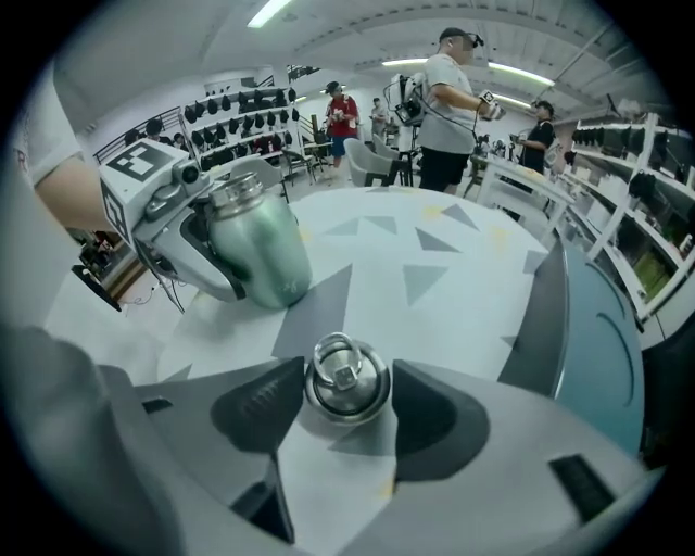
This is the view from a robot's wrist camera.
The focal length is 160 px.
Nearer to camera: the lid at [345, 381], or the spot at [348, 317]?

the lid at [345, 381]

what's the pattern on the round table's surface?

It has scattered grey triangles, with a few yellowish ones, on a white background.

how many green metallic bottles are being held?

There is one green metallic bottle being held.

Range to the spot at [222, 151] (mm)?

1690 millimeters

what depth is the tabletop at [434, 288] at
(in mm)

168 millimeters

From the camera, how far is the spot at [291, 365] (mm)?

81 millimeters

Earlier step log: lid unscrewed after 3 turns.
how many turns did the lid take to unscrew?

3 turns

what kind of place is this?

A large indoor workspace with shelving racks

